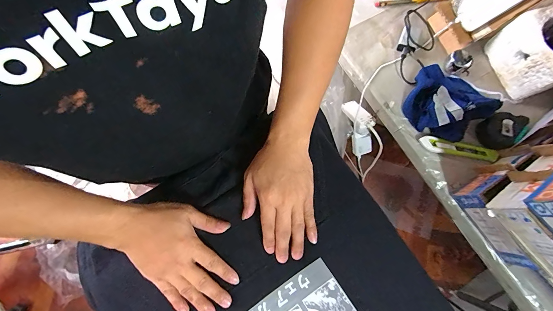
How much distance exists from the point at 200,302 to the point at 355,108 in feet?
1.895

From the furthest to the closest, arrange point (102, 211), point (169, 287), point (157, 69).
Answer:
point (169, 287) > point (102, 211) > point (157, 69)

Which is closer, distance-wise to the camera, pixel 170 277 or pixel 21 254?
pixel 170 277

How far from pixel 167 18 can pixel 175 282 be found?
0.312 metres

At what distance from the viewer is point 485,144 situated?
56.1 centimetres

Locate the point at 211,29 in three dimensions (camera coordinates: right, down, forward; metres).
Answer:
(-0.052, -0.100, 0.214)

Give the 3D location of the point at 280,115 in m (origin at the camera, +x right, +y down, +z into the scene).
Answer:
(0.006, -0.053, 0.362)

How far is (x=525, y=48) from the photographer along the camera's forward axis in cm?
52.6

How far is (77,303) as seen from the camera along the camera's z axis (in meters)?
1.237

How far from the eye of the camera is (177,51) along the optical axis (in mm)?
217

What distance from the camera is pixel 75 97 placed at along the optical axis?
0.200 metres

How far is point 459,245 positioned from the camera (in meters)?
1.266

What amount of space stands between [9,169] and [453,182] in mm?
694

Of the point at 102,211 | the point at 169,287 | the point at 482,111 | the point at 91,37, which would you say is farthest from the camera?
the point at 482,111

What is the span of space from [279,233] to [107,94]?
10.06 inches

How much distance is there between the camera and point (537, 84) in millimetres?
527

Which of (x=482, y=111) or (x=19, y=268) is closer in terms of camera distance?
(x=482, y=111)

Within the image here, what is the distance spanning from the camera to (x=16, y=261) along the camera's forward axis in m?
1.326

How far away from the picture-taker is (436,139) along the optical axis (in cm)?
54.5

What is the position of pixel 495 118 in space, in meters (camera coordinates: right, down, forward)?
(0.439, -0.074, 0.541)

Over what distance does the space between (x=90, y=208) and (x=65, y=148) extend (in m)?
0.104

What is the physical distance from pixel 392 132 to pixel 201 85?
46.7 cm
